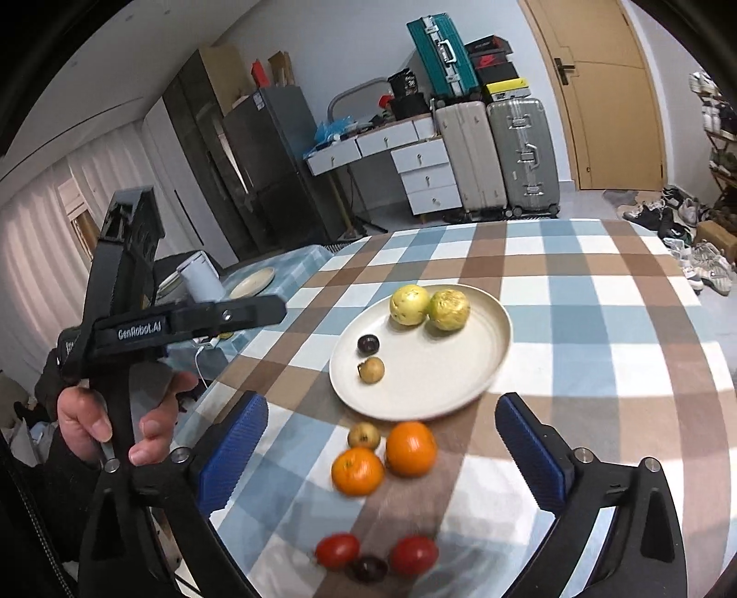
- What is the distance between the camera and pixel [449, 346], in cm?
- 30.3 centimeters
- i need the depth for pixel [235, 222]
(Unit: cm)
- 256.4 centimeters
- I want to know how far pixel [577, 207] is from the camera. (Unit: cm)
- 150.1 centimeters
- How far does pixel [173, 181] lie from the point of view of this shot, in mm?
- 2369 millimeters
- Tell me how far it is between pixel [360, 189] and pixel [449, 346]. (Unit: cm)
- 237.8 centimeters
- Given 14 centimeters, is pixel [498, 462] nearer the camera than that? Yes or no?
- no
